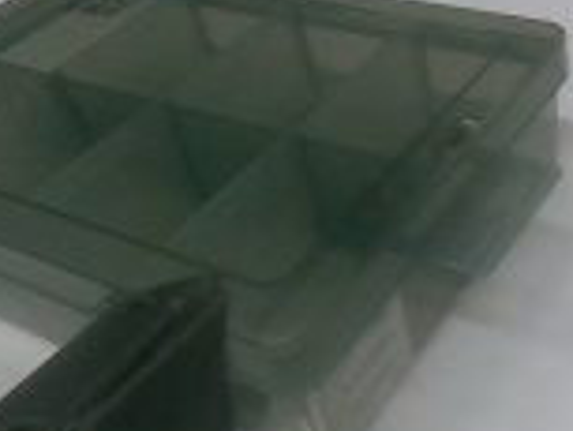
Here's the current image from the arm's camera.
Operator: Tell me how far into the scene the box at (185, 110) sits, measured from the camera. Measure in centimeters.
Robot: 24.8
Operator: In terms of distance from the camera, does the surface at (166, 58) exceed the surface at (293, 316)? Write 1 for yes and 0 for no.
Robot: 1
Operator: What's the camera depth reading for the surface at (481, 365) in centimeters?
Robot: 19.9
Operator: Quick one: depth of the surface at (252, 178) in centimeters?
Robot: 21.4
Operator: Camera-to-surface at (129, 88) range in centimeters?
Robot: 29.8
